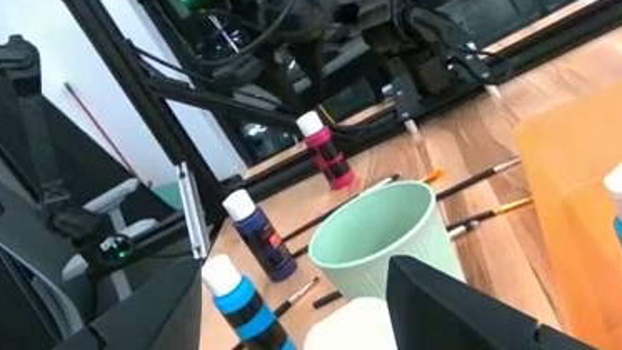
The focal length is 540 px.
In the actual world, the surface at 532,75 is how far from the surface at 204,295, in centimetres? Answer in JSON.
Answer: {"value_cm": 47.1}
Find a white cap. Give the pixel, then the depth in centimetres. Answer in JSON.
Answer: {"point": [311, 124], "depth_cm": 67.3}
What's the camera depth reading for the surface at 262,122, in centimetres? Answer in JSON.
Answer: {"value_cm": 76.6}
